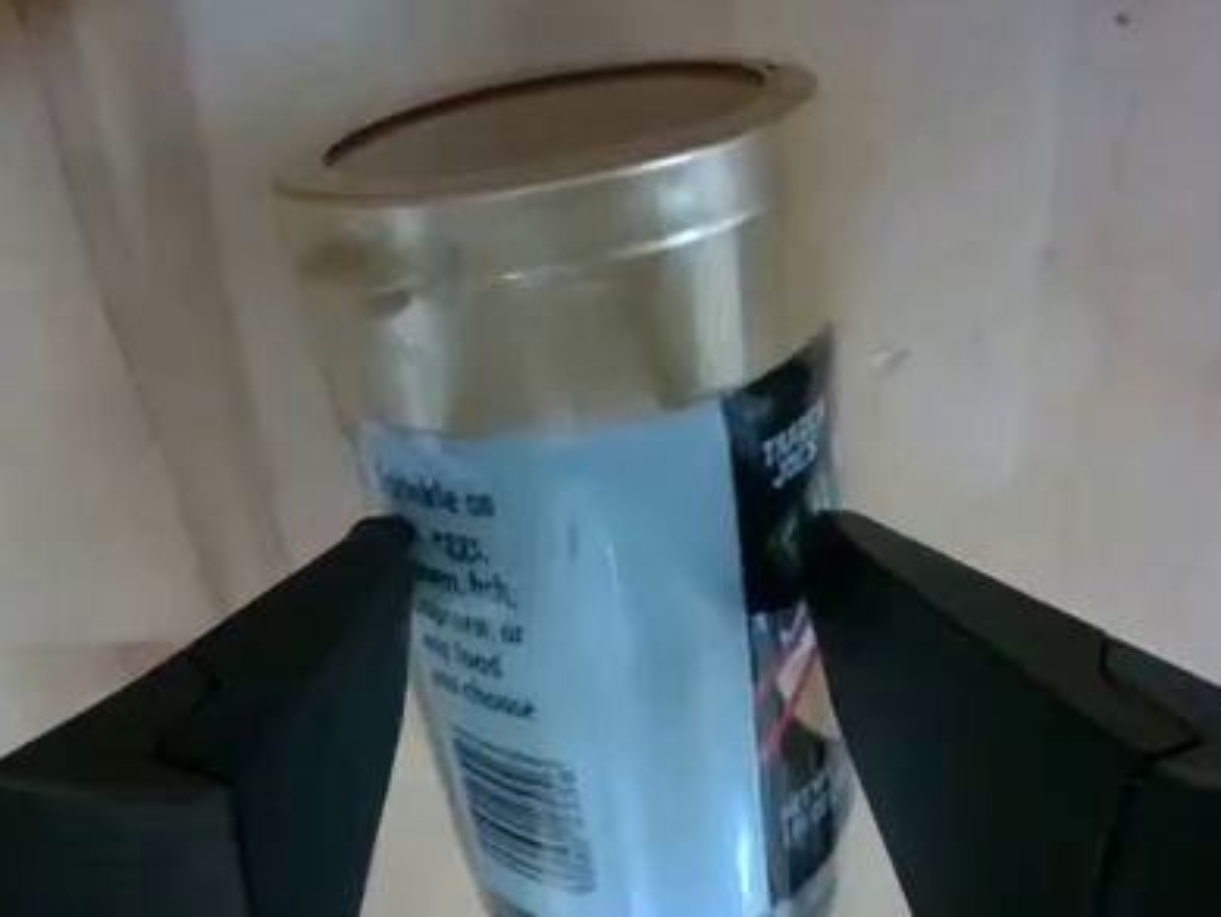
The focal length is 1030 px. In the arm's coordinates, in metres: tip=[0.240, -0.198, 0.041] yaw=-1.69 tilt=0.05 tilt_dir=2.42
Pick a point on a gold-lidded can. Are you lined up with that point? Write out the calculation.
Gold-lidded can: pixel (605, 621)
Where the gripper would land: (631, 572)
Gap right in the image ≈ -0.003 m
Gap up in the image ≈ 0.000 m
Image right, in the arm's axes = (cos(yaw), sin(yaw)) = (cos(-1.69), sin(-1.69)) = (-0.119, -0.993)
Image up, in the arm's axes = (-sin(yaw), cos(yaw)) = (0.993, -0.119)
Move = gap right × image right + gap up × image up = -0.003 × (-0.119, -0.993) + 0.000 × (0.993, -0.119) = (0.000, 0.003) m
Goal = tip + move = (0.240, -0.198) + (0.000, 0.003) = (0.240, -0.195) m
Distance to move = √(0.000² + 0.003²) = 0.003 m
Lined up (within 0.02 m)? 0.003 < 0.02, so yes
